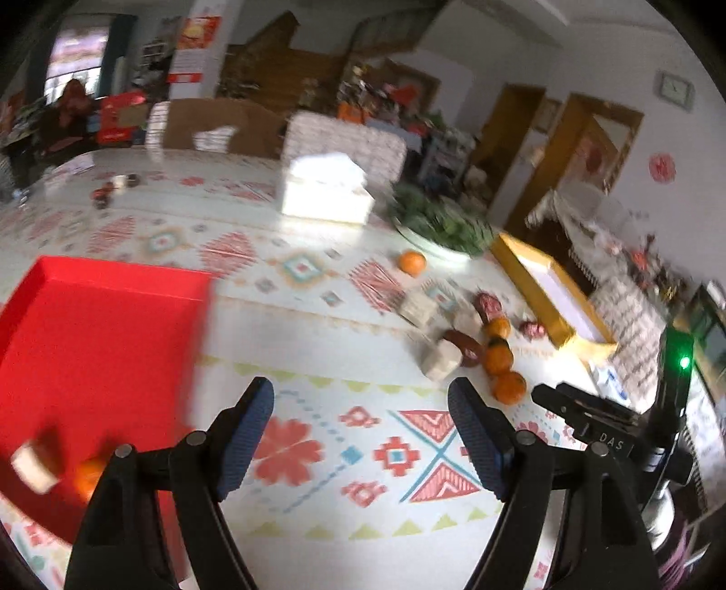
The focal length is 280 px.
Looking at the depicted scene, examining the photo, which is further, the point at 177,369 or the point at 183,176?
the point at 183,176

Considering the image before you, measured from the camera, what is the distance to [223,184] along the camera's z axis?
41.9 cm

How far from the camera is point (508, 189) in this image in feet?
8.440

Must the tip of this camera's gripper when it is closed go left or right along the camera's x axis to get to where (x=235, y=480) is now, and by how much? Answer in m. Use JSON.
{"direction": "left", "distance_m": 0.037}

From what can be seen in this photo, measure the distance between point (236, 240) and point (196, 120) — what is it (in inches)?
27.03

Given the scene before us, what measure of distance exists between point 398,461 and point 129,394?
204mm

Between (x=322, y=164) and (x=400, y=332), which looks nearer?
(x=400, y=332)

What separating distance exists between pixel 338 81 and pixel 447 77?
7.449 ft

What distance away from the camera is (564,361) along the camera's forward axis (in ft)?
1.158

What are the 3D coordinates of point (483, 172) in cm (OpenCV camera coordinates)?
(160.2, -174.9, 310.8)

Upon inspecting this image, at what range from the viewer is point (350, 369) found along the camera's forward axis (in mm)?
233

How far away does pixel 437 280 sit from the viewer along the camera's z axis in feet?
1.284

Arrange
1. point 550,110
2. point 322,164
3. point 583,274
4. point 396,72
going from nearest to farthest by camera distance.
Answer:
point 322,164, point 583,274, point 550,110, point 396,72

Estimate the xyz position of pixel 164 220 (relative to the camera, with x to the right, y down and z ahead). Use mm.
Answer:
(-268, -116, 297)

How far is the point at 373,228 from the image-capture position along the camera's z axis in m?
0.452

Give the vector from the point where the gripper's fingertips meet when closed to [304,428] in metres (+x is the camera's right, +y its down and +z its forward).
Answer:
(-0.040, 0.051, 0.051)

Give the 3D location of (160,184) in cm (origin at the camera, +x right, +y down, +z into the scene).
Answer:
(-36.0, -21.8, 36.7)

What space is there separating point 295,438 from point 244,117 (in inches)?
34.61

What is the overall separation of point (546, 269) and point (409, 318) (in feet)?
1.861

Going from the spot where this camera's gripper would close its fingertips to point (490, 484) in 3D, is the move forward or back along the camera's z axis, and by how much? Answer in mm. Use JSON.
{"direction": "back", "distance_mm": 66}

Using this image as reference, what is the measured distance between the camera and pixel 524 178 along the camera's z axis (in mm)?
2331

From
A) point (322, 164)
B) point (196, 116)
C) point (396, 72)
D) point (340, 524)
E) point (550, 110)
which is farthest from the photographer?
point (396, 72)

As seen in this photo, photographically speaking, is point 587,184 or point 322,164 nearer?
point 322,164

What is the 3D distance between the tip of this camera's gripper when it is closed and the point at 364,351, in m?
0.123

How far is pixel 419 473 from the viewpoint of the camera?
178mm

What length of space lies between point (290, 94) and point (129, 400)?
3.789 m

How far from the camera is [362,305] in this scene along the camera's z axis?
29.8 cm
